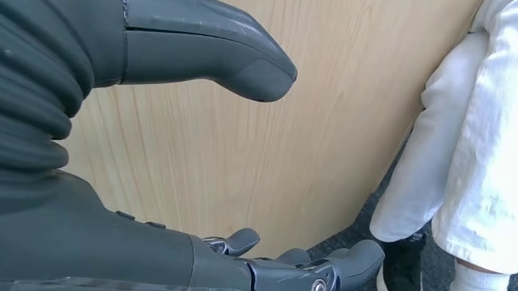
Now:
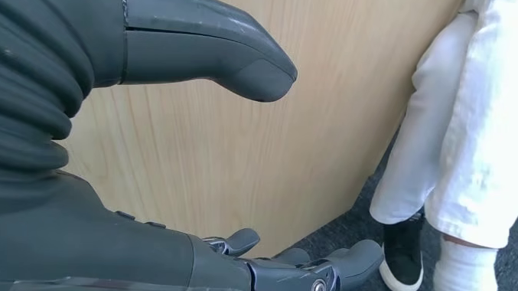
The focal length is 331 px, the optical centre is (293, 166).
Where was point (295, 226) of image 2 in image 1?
[293, 241]
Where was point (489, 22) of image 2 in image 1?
[499, 49]
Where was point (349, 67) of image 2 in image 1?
[352, 86]
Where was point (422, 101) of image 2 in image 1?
[431, 119]
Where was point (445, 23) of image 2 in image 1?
[455, 43]
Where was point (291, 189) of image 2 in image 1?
[288, 205]
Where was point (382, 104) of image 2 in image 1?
[387, 122]
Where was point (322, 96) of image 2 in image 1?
[323, 114]
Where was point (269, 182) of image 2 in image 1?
[266, 198]
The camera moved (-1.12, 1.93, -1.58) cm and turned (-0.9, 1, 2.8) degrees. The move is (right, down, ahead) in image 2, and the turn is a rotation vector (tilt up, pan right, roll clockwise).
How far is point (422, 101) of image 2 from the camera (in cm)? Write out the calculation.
Match in image 1: (431, 119)
Lens distortion: small
Without the rotation = (431, 119) rotated by (0.9, -1, -2.8) degrees = (422, 108)
Shift in y = 108 − 101 = 7 px, too small to triangulate
Estimated depth ≈ 60.1 cm
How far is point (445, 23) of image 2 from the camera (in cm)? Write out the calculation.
Match in image 1: (455, 43)
Lens distortion: small
Without the rotation = (455, 43) rotated by (0.9, -1, -2.8) degrees = (443, 30)
Shift in y = 30 − 23 = 7 px, too small to triangulate
Estimated depth ≈ 57.6 cm
